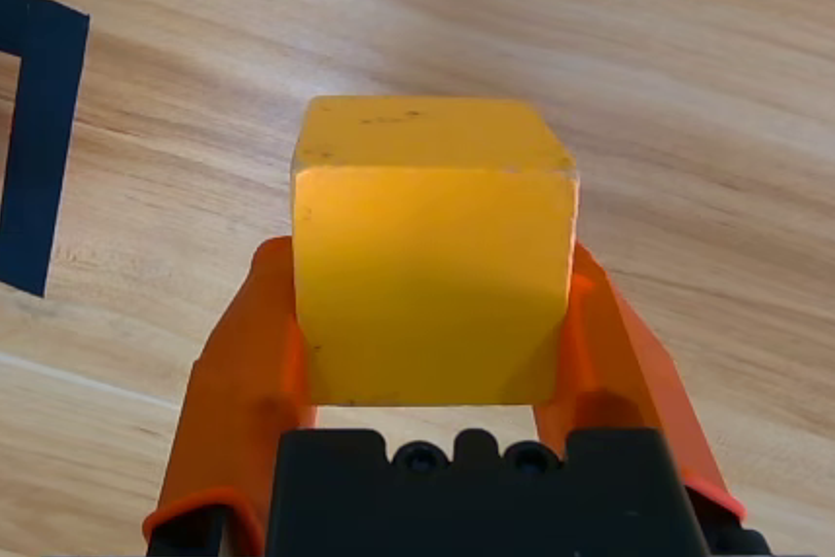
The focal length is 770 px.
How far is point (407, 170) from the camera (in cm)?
11.0
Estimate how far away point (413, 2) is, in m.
0.232
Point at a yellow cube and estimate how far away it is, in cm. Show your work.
Pixel: (435, 203)
Edges: (294, 251), (571, 251)
Span in pixels = 571 − 294 = 277 px
True span ≈ 4.1 cm
Distance from the camera = focal length × true span / span in pixels = 770 × 4.1 / 277 = 11.4 cm
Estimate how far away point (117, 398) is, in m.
0.284
